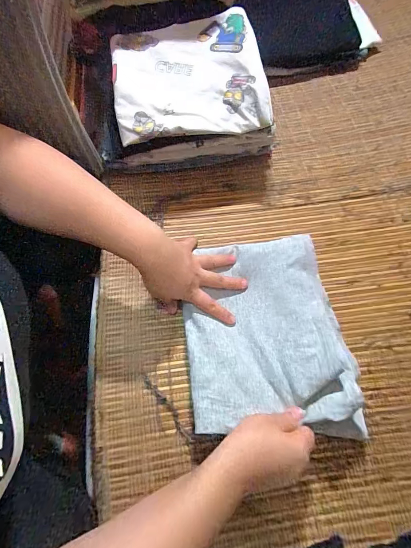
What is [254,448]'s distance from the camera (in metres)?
0.36

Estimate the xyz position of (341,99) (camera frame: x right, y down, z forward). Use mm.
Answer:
(253, -331, 547)

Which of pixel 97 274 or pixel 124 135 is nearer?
pixel 124 135

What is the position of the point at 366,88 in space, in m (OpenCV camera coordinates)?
(0.303, -0.353, 0.549)

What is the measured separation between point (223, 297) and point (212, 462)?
0.18 m

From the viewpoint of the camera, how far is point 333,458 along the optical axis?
441mm

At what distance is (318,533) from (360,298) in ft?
0.87

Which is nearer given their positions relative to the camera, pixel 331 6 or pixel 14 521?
pixel 14 521

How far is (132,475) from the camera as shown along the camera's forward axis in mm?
405

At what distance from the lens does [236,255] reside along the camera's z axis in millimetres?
471

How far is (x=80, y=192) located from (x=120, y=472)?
1.022 feet

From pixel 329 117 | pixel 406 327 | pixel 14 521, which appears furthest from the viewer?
pixel 329 117

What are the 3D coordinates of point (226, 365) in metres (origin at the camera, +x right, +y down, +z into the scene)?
(0.021, 0.101, 0.420)

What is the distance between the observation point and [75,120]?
36.1 centimetres

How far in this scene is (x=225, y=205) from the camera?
0.50 meters

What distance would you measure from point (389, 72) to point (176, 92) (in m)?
0.44

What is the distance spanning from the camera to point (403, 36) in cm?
56.4

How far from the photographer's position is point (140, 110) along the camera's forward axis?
0.40 m

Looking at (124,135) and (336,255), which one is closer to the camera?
(124,135)

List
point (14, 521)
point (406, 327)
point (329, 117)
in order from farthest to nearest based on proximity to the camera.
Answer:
point (329, 117) > point (406, 327) > point (14, 521)

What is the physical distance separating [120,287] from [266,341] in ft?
0.68

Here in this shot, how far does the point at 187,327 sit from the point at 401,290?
307 mm

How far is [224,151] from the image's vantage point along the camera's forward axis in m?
0.47
